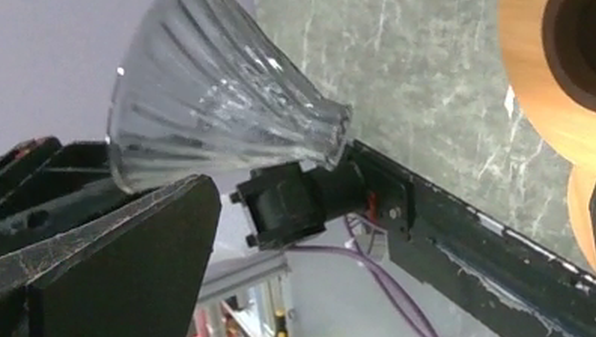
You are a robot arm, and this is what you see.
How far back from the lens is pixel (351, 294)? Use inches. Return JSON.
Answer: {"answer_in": 35.3}
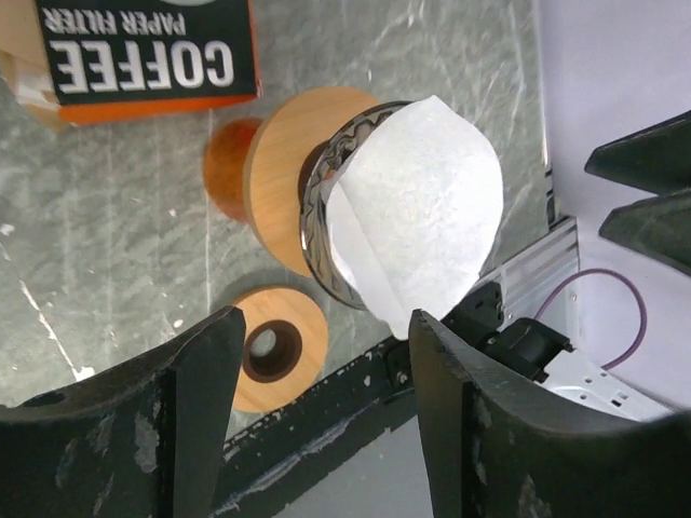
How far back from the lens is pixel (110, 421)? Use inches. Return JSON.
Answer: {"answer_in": 2.6}
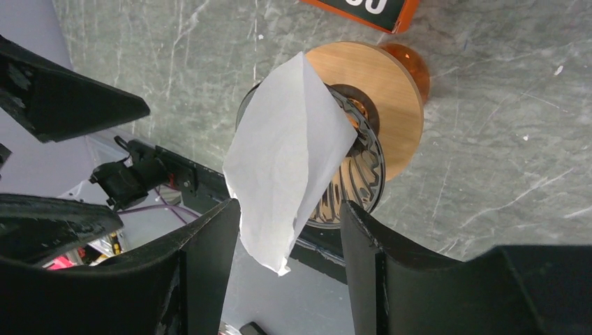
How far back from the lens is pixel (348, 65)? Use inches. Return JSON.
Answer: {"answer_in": 8.7}
